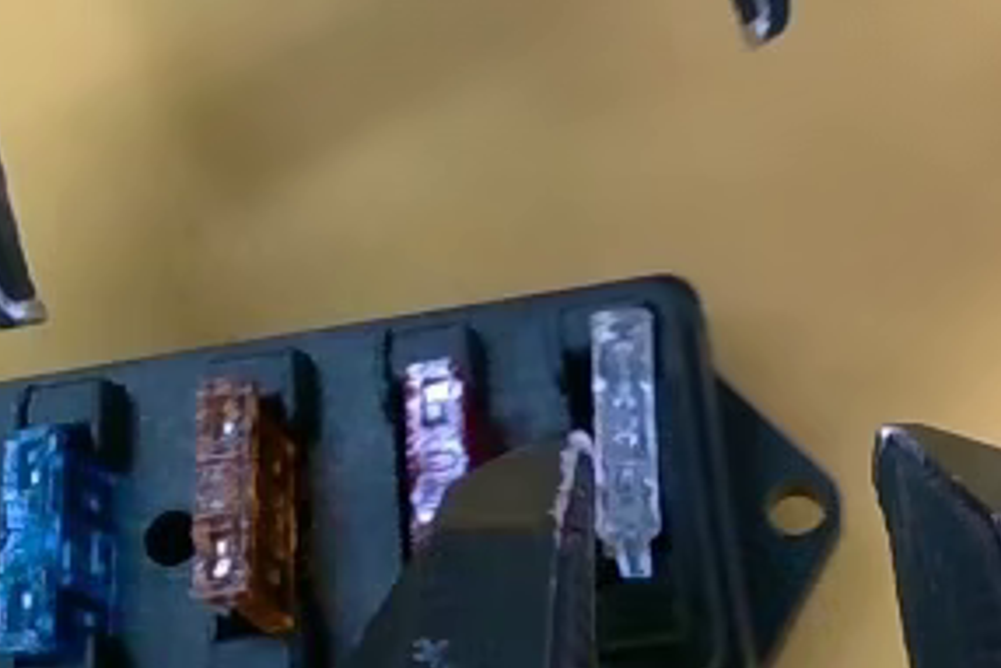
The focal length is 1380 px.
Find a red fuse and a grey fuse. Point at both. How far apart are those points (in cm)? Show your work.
Red fuse: pixel (246, 456), depth ≈ 11.5 cm
Grey fuse: pixel (628, 463), depth ≈ 11.2 cm
Offset in the image plane ≈ 3.2 cm
Depth offset = 11.5 - 11.2 = 0.3 cm
Distance = √(offset in the image plane² + depth offset²) = √(3.2² + 0.3²) = 3.2 cm
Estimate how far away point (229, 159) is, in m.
0.16
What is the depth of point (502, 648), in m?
0.07
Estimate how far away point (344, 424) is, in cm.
12.2
